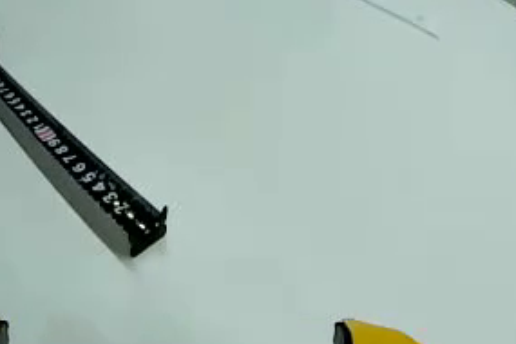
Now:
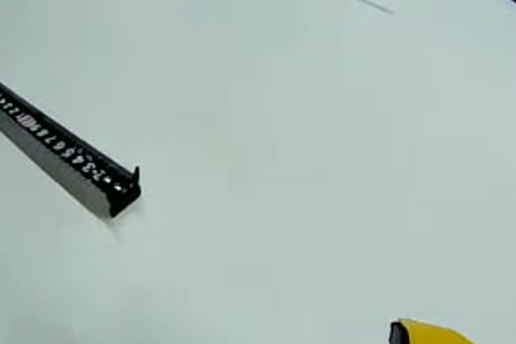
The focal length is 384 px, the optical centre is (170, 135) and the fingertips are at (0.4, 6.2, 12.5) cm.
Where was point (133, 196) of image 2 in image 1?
[157, 236]
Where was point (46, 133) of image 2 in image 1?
[65, 150]
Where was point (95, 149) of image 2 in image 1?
[118, 177]
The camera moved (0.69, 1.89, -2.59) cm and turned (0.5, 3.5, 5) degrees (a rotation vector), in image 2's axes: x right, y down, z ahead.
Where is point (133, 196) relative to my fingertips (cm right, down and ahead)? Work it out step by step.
Same point in image 1: (157, 236)
Lens distortion: small
Corrected for the turn = (157, 236) rotated by (-0.5, -3.5, -5) degrees = (142, 242)
Disparity in y = 242 − 196 = 46 px
Pixels from centre = 242 − 135 = 107 px
Depth = (focal length × move down − pixels from centre × move ahead) / disparity = (384 × 1.89 − 107 × (-2.59)) / 46 = (725.76 − (-277.13)) / 46 = 1002.89 / 46 = 21.8 cm
Right of the camera = (x − centre x) × depth / focal length = (133 − 170) × 21.8 / 384 = -2.1 cm
Down from the camera = (y − centre y) × depth / focal length = (196 − 135) × 21.8 / 384 = 3.5 cm
Offset = (right, down, depth) − fingertips = (-2.1, 3.5, 21.8) − (0.4, 6.2, 12.5) = (-2.5, -2.7, 9.3) cm
Between the fingers? no
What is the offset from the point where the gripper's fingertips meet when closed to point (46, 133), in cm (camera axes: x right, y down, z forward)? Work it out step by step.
Same point in image 1: (65, 150)
Lens distortion: small
Corrected for the turn = (65, 150) rotated by (-0.5, -3.5, -5) degrees = (41, 164)
Disparity in y = 164 − 133 = 31 px
Pixels from centre = 164 − 135 = 29 px
Depth = (focal length × move down − pixels from centre × move ahead) / disparity = (384 × 1.89 − 29 × (-2.59)) / 31 = (725.76 − (-75.11)) / 31 = 800.87 / 31 = 25.8 cm
Right of the camera ≈ -8.6 cm
Down from the camera ≈ -0.2 cm
Offset = (right, down, depth) − fingertips = (-8.6, -0.2, 25.8) − (0.4, 6.2, 12.5) = (-9.0, -6.4, 13.3) cm
Between the fingers? no
